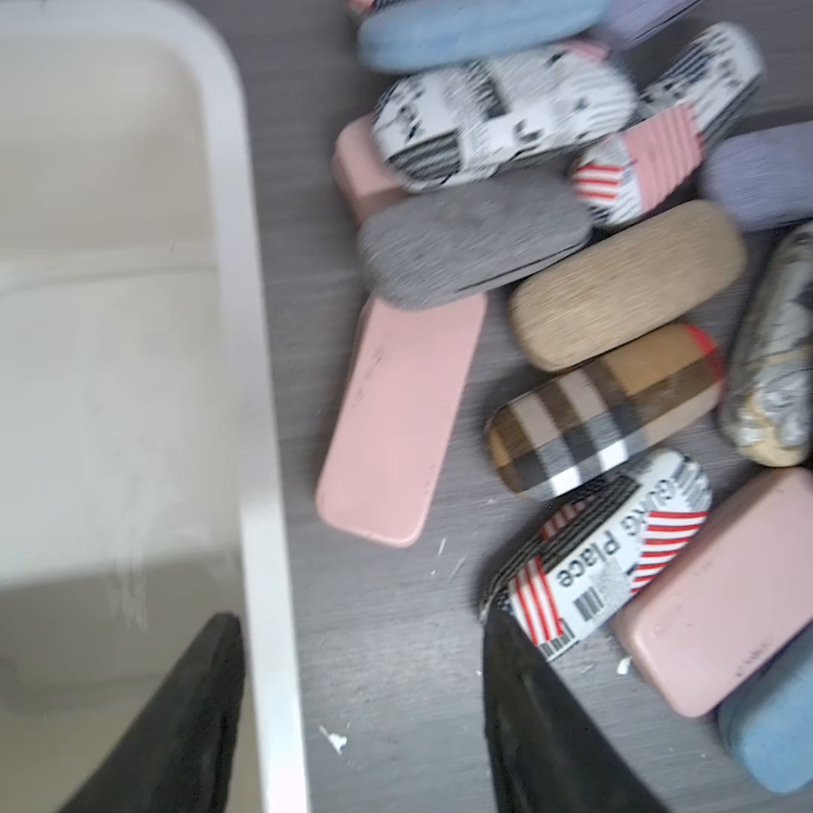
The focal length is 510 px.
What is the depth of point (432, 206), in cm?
28.6
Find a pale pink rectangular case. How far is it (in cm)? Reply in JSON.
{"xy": [777, 552], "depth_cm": 31.6}
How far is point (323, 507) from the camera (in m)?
0.289
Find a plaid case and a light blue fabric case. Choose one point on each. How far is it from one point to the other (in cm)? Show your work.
Plaid case: at (612, 407), depth ≈ 30.3 cm
Light blue fabric case: at (798, 712), depth ≈ 30.3 cm
Difference in the image plane ≈ 20.5 cm
Depth difference = 30.3 - 30.3 = 0.0 cm
Distance = √(difference in the image plane² + depth difference²) = √(20.5² + 0.0²) = 20.5 cm
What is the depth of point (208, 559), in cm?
31.7
